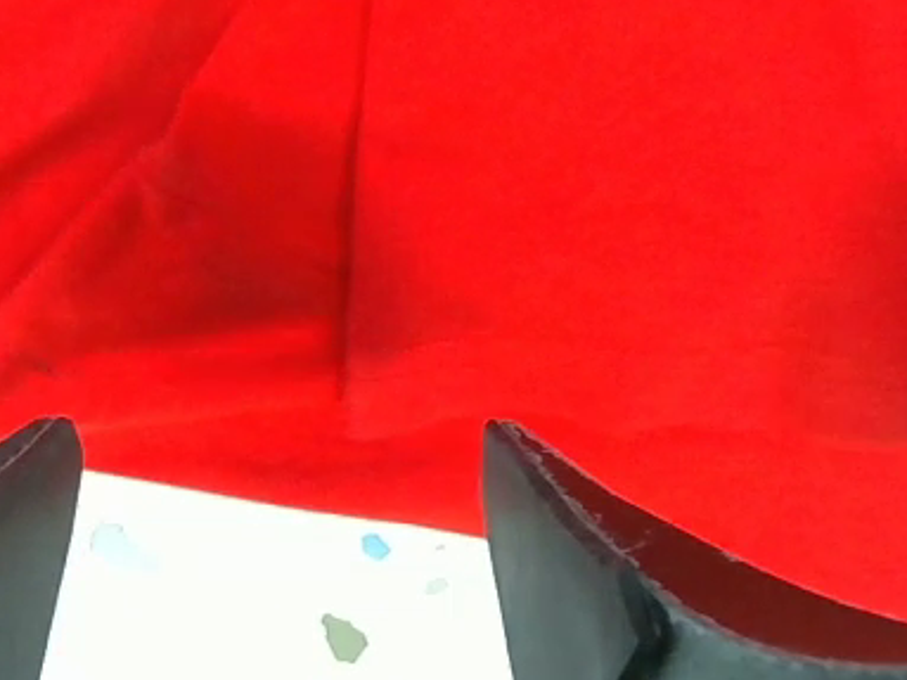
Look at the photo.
[INFO] required lateral move for the red cloth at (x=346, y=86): right
[INFO] jaw tips to the red cloth forward along the tool axis: 6.6cm
